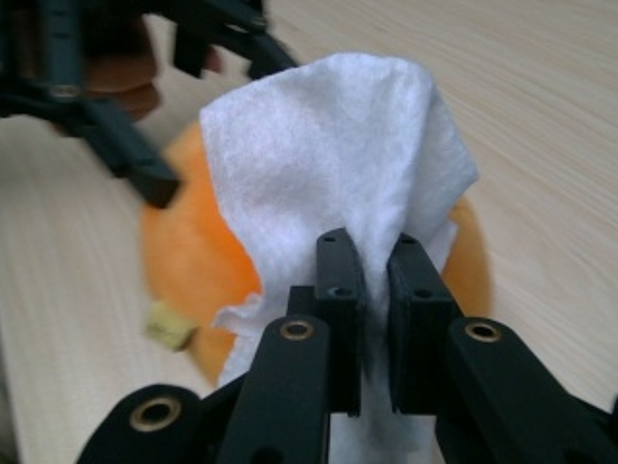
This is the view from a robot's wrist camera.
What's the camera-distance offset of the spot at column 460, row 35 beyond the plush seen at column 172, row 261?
8.5 inches

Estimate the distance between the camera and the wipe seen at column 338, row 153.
4.2 inches

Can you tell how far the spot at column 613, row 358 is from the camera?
6.7 inches

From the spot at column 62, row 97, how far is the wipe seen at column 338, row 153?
3.9 inches

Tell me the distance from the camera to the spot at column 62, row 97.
5.6 inches

